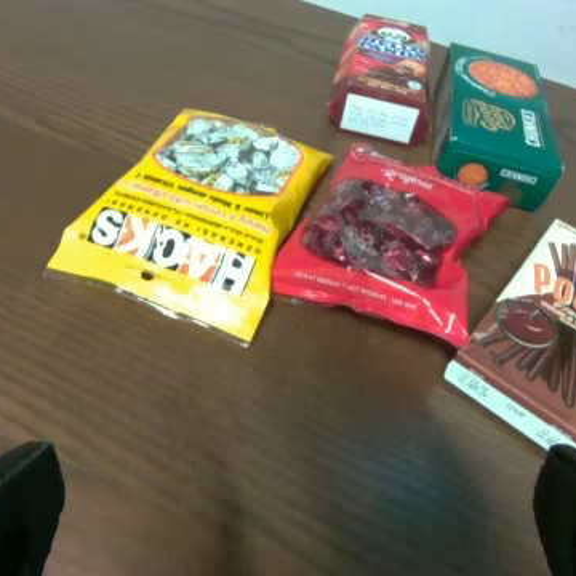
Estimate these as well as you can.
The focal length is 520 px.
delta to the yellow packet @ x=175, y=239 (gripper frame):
left 6.2 cm / down 2.4 cm / forward 18.4 cm
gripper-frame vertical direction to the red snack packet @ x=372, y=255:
down
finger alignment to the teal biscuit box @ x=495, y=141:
right 13.5 cm / up 0.7 cm
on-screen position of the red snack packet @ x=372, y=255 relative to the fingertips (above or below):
above
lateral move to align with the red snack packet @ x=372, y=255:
right 4.1 cm
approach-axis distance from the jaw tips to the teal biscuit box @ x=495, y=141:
28.7 cm
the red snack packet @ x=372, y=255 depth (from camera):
27.6 cm
